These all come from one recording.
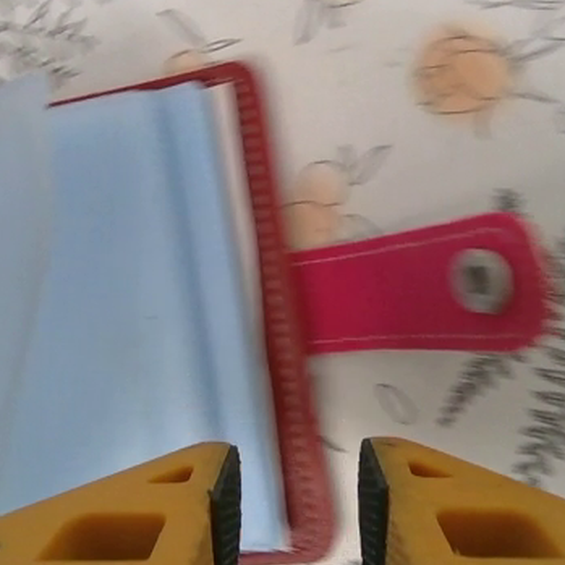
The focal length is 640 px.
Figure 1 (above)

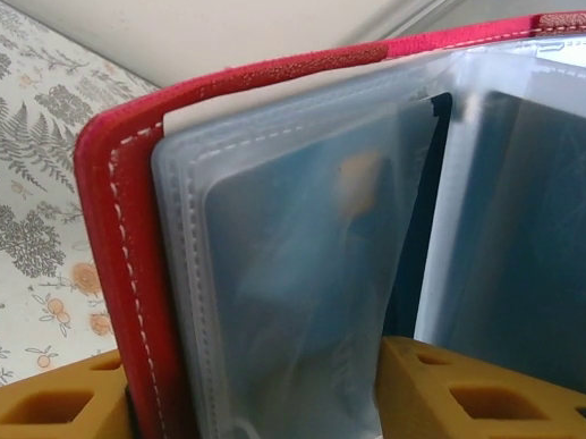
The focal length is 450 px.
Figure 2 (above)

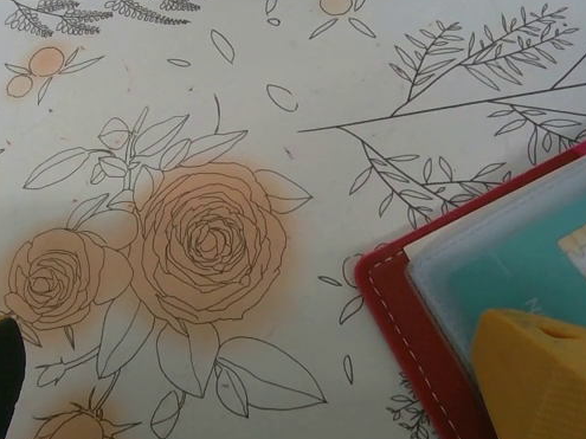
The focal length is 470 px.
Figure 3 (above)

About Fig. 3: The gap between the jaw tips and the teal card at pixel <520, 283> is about 5.7 centimetres.
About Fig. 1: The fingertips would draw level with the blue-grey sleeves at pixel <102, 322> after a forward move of 4.3 centimetres.
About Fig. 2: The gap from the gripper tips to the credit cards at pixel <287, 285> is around 2.8 centimetres.
